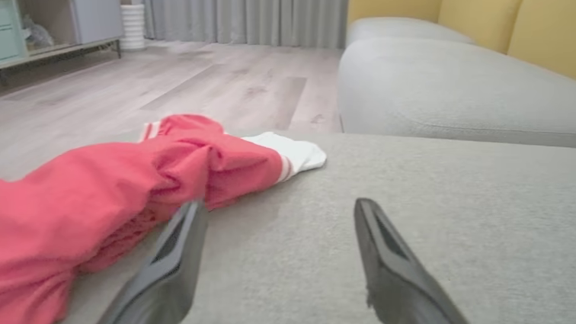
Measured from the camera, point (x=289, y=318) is 200 mm away.
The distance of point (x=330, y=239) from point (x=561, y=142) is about 590 mm.
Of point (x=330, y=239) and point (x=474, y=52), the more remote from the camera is point (x=474, y=52).
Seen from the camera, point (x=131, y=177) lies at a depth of 213 mm.
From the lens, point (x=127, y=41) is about 3051 mm away.
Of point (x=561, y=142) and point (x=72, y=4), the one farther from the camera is point (x=72, y=4).
